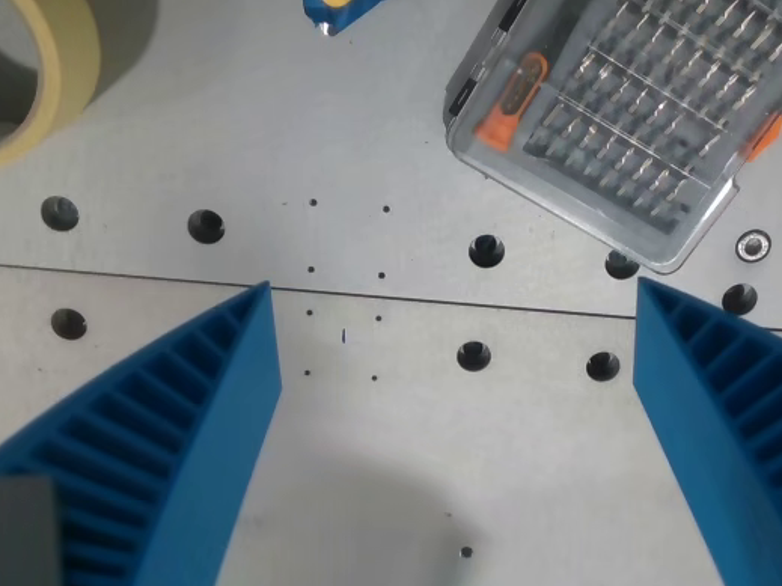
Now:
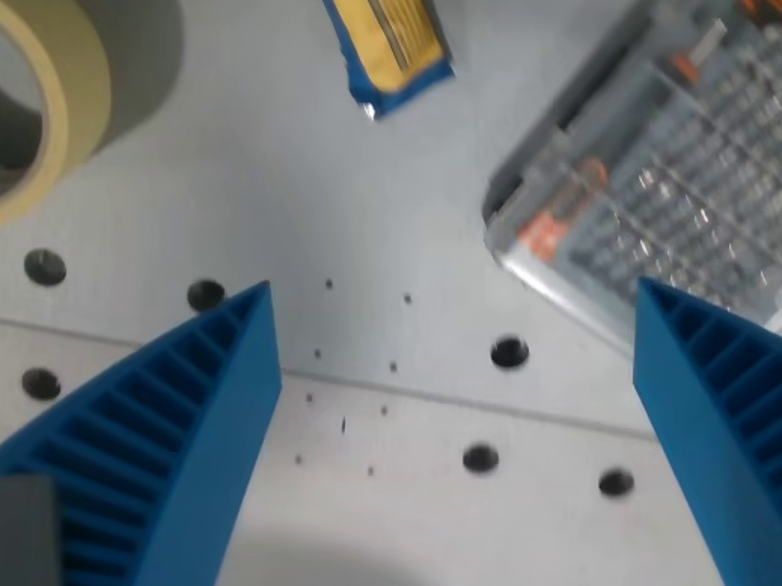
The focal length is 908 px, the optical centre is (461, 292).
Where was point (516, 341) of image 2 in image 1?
[492, 241]
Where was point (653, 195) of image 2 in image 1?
[594, 81]
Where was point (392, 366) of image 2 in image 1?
[380, 276]
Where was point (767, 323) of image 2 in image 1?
[718, 192]
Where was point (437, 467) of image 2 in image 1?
[435, 369]
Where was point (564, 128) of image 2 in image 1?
[504, 27]
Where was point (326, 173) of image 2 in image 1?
[297, 98]
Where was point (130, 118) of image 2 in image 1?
[117, 65]
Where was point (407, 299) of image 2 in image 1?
[386, 209]
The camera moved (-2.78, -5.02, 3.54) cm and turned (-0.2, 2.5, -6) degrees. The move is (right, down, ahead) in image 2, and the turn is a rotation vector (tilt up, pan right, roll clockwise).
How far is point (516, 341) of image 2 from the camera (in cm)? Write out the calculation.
In image 1: (492, 241)
Lens distortion: small
With the camera's turn undone = (492, 241) rotated by (0.2, -2.5, 6) degrees = (458, 239)
Parallax in y = 239 − 341 = -102 px
Pixels from centre = 239 − 292 = -53 px
Depth = (focal length × move down − pixels from centre × move ahead) / parallax = (908 × (-5.02) − (-53) × 3.54) / (-102) = (-4558.16 − (-187.62)) / (-102) = -4370.54 / (-102) = 42.8 cm
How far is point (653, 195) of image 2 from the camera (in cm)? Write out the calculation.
In image 1: (594, 81)
Lens distortion: small
With the camera's turn undone = (594, 81) rotated by (0.2, -2.5, 6) degrees = (575, 92)
Parallax in y = 92 − 195 = -103 px
Pixels from centre = 92 − 292 = -200 px
Depth = (focal length × move down − pixels from centre × move ahead) / parallax = (908 × (-5.02) − (-200) × 3.54) / (-103) = (-4558.16 − (-708)) / (-103) = -3850.16 / (-103) = 37.4 cm
